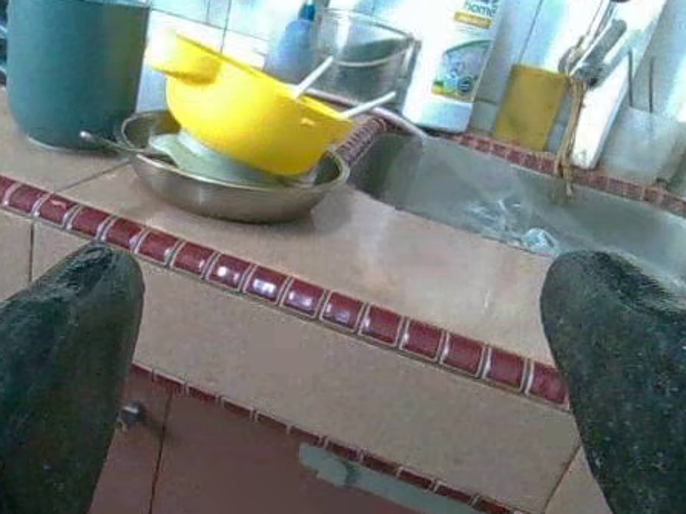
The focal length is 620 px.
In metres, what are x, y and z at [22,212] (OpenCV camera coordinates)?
(-0.170, -0.024, 0.316)

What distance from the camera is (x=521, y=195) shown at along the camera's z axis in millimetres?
726

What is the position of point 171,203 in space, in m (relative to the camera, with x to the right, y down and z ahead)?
(-0.098, -0.031, 0.349)

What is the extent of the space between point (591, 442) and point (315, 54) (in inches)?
27.85

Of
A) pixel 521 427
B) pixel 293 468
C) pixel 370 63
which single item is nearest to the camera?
pixel 521 427

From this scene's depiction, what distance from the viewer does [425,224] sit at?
16.95 inches

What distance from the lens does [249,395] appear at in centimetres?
32.4

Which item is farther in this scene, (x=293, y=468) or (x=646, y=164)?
(x=646, y=164)

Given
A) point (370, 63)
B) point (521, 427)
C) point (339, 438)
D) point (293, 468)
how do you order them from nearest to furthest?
1. point (521, 427)
2. point (339, 438)
3. point (293, 468)
4. point (370, 63)

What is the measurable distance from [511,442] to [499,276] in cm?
11.1

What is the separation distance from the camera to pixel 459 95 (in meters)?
0.729

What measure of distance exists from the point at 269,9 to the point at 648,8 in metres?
0.454

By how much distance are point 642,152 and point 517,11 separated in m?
0.223

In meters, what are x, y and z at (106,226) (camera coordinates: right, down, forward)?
(-0.122, -0.016, 0.313)

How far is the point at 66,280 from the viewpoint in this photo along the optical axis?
80 millimetres

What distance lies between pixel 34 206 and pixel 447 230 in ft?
0.852

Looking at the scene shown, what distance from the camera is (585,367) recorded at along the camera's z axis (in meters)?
0.090

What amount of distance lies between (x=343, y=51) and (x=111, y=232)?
477 mm

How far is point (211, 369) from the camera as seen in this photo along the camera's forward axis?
0.324 meters

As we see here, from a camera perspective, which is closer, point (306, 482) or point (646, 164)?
point (306, 482)

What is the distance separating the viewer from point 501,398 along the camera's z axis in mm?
287

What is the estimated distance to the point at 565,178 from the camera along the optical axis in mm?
734

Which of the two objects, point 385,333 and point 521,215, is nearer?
point 385,333
